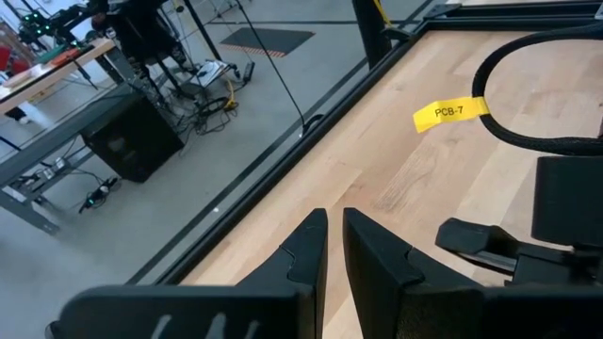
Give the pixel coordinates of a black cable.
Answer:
(481, 90)

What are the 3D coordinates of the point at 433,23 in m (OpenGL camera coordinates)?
(0.285, 0.329, -0.665)

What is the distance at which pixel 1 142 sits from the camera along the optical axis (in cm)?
252.6

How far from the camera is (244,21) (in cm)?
426.5

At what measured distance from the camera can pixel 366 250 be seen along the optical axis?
0.077m

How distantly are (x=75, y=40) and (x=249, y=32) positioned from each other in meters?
2.129

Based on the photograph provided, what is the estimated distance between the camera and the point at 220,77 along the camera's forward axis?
10.147 feet

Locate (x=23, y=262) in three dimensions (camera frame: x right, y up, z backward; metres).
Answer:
(-1.976, -0.630, -2.124)

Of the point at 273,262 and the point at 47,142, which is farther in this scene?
the point at 47,142

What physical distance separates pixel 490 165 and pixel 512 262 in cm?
25.5

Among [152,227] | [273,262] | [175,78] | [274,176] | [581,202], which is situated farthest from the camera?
[175,78]

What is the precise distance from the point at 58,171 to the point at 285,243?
294.4 centimetres

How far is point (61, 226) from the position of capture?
7.468 feet

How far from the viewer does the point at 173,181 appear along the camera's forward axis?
2199mm

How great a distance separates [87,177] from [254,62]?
1910 mm

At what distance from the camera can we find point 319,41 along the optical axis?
3020mm

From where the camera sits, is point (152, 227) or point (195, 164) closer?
point (152, 227)

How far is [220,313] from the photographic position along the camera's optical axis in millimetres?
35
